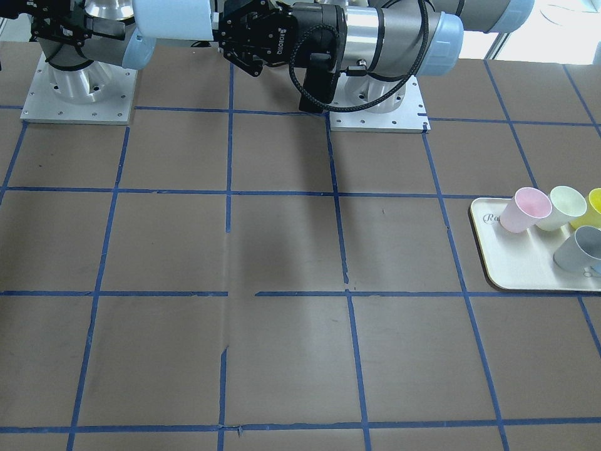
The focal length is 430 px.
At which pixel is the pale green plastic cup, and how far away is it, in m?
(567, 202), 0.931 m
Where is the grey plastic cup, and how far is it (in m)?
(588, 247), 0.887 m
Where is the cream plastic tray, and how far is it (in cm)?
(526, 260), 91.4 cm
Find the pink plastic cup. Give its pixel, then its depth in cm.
(528, 205), 93.6 cm
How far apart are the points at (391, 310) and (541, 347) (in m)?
0.289
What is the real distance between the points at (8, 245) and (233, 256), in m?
0.455
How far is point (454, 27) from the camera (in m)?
0.526
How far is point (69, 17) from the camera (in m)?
0.498
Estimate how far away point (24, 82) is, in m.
1.103
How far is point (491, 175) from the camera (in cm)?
102.8
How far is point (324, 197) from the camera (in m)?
0.978
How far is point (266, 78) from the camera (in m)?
1.144
